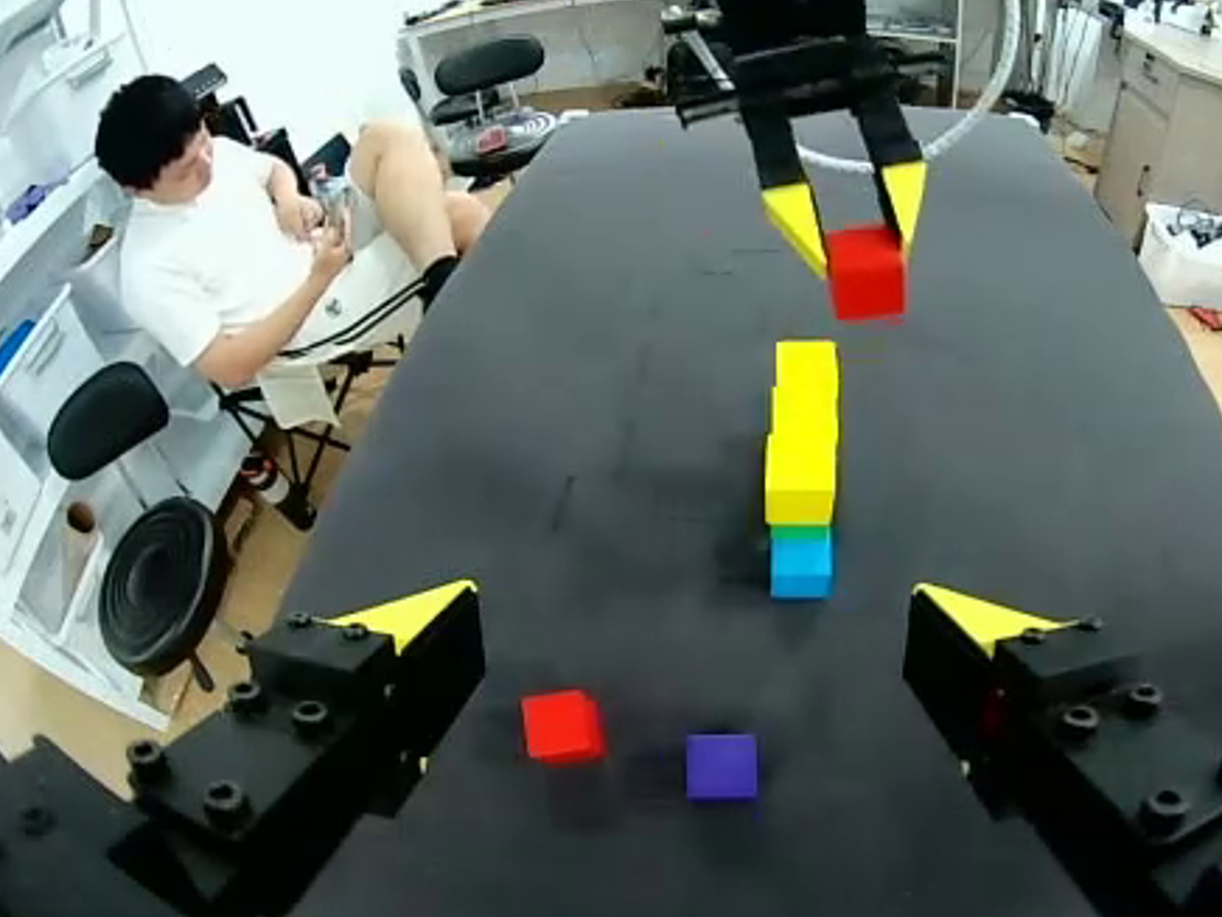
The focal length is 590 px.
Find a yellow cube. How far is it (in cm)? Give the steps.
Location: (797, 461)
Opposite edges: (801, 433), (801, 522)
Size in pixels = 522 - 433 = 89 px
Actual size ≈ 4.0 cm
Distance from the camera = focal length * actual size / size in pixels = 590 * 4.0 / 89 = 26.5 cm
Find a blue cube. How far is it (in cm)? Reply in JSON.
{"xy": [797, 548], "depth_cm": 28.4}
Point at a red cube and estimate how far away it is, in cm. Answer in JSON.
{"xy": [561, 722], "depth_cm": 23.5}
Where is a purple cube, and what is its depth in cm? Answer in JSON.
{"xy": [724, 758], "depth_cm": 21.8}
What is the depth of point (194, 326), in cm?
84.0
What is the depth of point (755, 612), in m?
0.295
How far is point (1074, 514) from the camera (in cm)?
30.4
